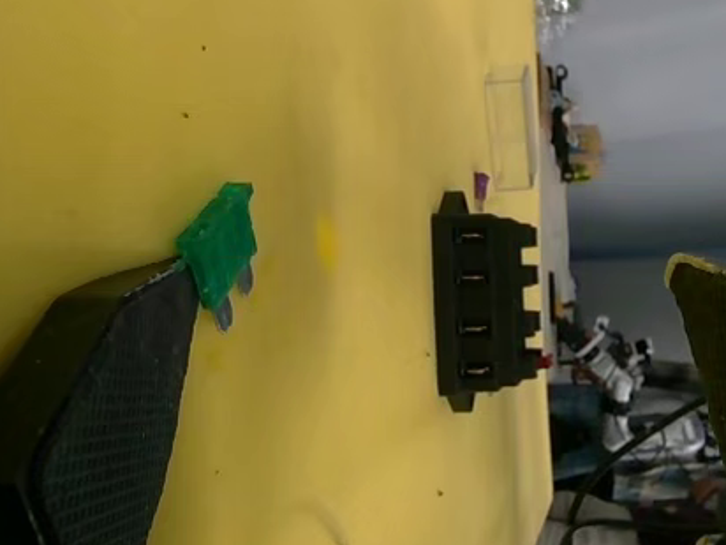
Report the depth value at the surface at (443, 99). It's 10.9 in away.
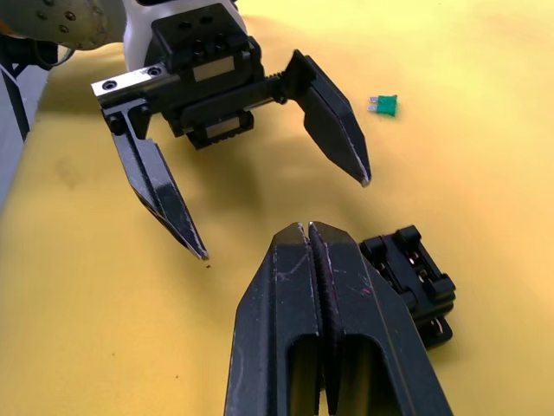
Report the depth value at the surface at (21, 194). It's 7.2 in away.
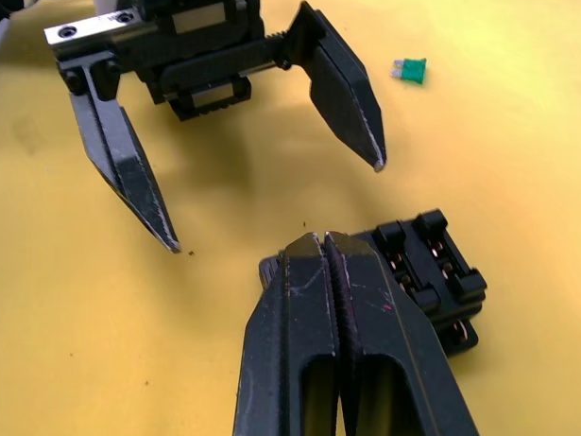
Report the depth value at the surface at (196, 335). It's 5.1 in away.
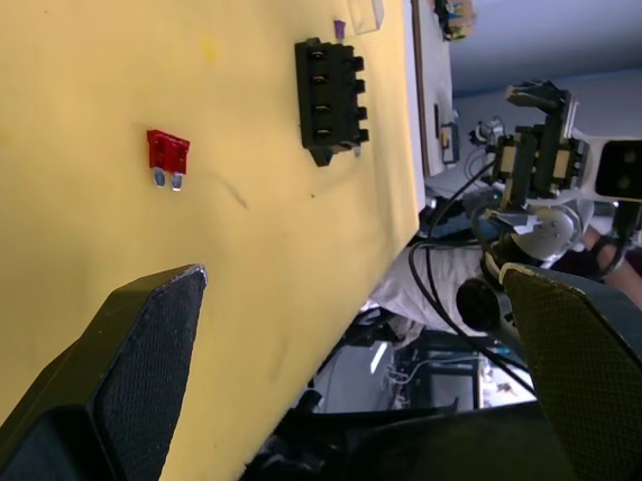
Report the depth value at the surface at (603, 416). It's 2.7 in away.
